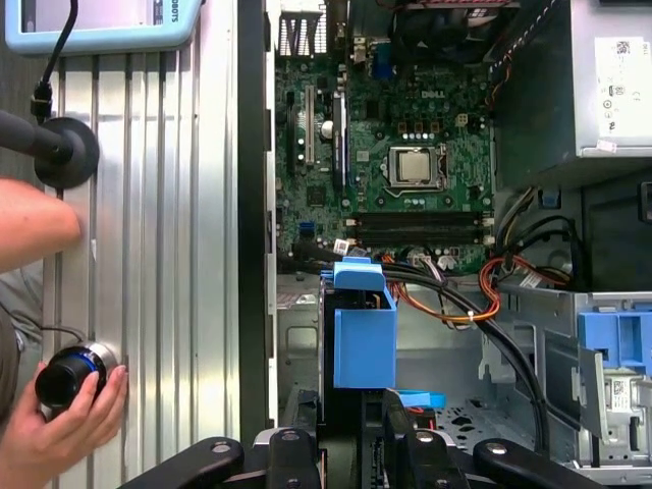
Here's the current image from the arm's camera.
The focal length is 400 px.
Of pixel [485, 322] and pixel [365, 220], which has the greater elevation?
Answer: pixel [485, 322]
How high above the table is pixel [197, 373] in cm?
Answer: 0.0cm
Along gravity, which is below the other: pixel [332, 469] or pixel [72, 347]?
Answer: pixel [72, 347]
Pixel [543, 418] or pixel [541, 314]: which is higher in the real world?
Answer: pixel [543, 418]
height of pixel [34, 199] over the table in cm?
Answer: 5.8cm
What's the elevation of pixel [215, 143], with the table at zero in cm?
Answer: 0.0cm
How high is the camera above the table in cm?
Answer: 46.0cm
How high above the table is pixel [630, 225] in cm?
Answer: 7.6cm
